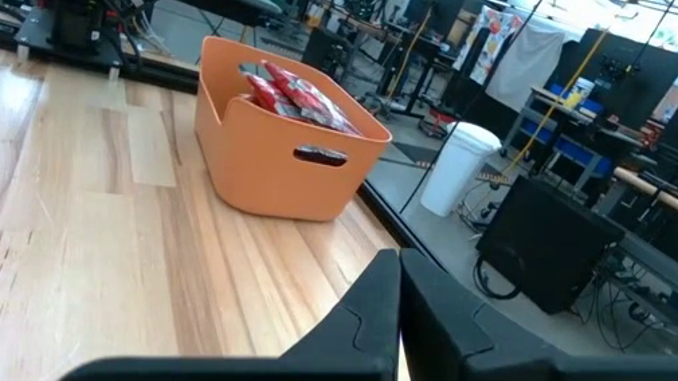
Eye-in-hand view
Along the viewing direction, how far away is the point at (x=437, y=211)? About 310.8 cm from the camera.
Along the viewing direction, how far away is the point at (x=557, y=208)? About 232.3 cm from the camera.
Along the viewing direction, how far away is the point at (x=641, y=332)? About 253.9 cm from the camera.
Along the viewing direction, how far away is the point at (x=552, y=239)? About 233.4 cm from the camera.
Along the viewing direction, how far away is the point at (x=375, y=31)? About 468.9 cm from the camera.
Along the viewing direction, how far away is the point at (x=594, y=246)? About 218.6 cm from the camera.
